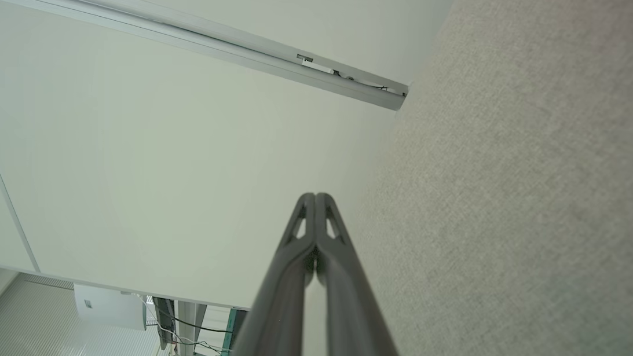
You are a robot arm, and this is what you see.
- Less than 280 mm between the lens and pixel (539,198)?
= Yes.
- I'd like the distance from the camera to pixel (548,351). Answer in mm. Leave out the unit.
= 122
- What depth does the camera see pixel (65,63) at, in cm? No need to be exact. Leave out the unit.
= 61
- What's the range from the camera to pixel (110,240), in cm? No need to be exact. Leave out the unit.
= 93
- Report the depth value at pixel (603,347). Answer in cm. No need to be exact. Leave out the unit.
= 10
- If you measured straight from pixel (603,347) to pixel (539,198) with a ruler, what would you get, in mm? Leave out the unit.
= 70
